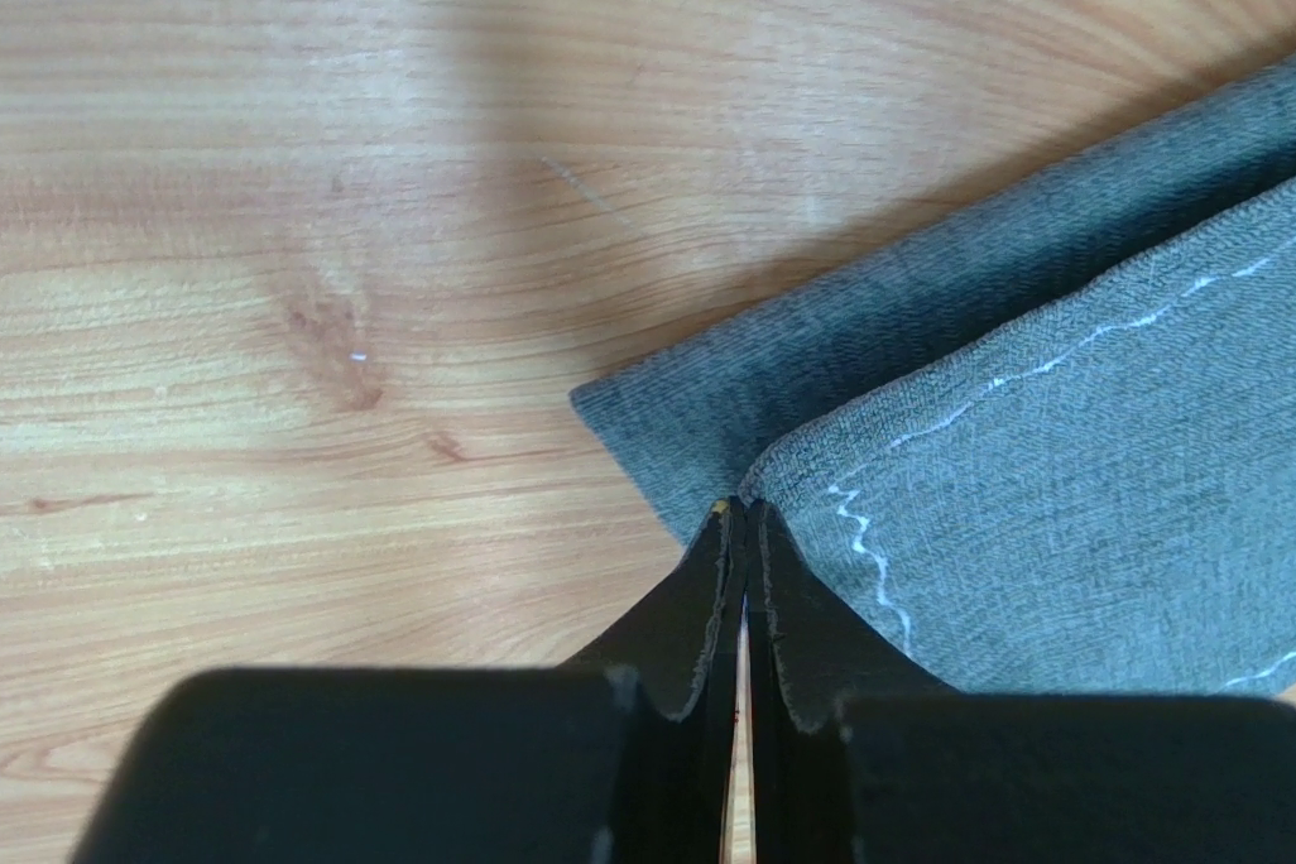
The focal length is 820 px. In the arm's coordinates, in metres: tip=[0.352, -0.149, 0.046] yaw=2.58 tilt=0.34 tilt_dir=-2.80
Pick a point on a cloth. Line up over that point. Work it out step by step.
Cloth: pixel (944, 316)
Spot straight below the gripper: (725, 452)
Gap right in the picture: about 0.045 m
Gap up in the picture: about 0.025 m
Picture right, in the arm's axes = (cos(yaw), sin(yaw)) = (cos(2.58), sin(2.58)) = (-0.846, 0.533)
Picture up, in the arm's axes = (-sin(yaw), cos(yaw)) = (-0.533, -0.846)
Move = gap right * picture right + gap up * picture up = 0.045 * (-0.846, 0.533) + 0.025 * (-0.533, -0.846) = (-0.051, 0.003) m
Goal = tip + move = (0.352, -0.149) + (-0.051, 0.003) = (0.301, -0.146) m
Length of the move = sqrt((-0.051)^2 + 0.003^2) = 0.051 m
Lined up before moving (within 0.02 m)? 0.051 >= 0.02, so no
